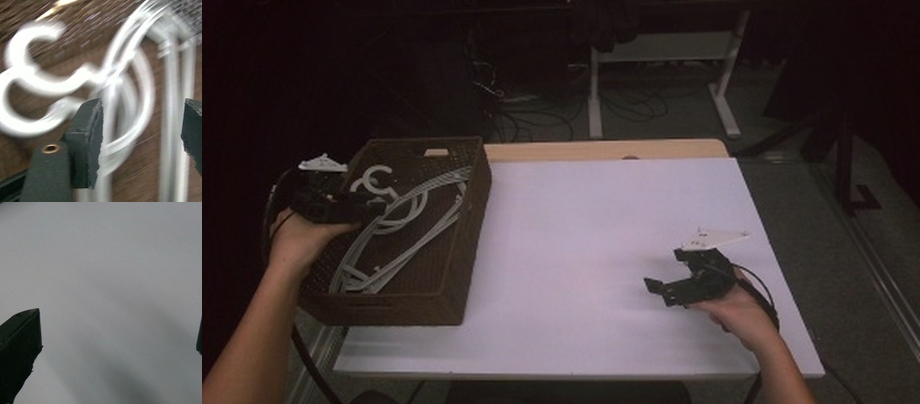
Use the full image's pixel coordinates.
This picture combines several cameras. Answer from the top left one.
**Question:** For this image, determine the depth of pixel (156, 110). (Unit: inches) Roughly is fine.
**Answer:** 10in

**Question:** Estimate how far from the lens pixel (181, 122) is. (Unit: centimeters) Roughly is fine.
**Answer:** 24cm

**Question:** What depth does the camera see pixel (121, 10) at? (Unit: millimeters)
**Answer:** 293mm

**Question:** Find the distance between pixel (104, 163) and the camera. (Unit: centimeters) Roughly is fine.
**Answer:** 23cm

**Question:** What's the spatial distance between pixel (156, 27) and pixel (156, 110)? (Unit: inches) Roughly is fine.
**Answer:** 5in

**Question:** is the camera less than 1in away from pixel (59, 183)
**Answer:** No

